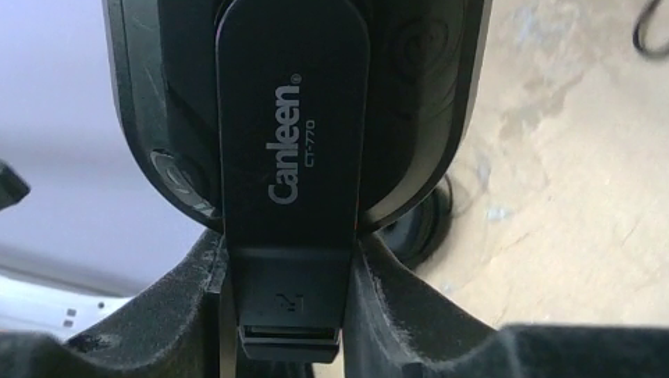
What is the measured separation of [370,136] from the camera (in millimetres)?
109

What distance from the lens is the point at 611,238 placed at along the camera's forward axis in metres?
0.352

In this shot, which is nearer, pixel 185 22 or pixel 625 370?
pixel 625 370

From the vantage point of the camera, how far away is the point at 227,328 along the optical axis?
10.3cm

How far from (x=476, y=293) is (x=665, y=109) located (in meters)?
0.169

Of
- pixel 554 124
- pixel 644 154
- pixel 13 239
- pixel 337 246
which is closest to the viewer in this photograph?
pixel 337 246

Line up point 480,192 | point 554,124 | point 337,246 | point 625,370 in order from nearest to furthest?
1. point 625,370
2. point 337,246
3. point 554,124
4. point 480,192

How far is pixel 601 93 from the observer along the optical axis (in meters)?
0.388

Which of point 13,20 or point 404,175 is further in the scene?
point 13,20

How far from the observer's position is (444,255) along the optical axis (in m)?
0.472

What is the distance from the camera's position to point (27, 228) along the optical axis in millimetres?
835

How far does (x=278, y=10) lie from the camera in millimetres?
89

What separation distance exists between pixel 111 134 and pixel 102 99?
5.2cm

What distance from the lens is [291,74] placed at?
0.311 feet

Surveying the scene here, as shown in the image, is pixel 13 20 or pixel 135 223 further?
pixel 135 223

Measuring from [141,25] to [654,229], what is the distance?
31.4cm

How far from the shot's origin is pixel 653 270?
325mm

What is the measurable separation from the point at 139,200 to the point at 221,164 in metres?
0.783

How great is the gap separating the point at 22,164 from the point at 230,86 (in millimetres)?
784

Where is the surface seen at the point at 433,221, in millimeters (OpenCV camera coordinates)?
(74, 24, 467)

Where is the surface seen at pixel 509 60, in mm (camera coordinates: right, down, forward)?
(135, -100, 474)

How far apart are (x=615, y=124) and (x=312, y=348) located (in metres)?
0.307

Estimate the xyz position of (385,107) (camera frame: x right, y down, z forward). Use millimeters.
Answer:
(9, -14, 106)
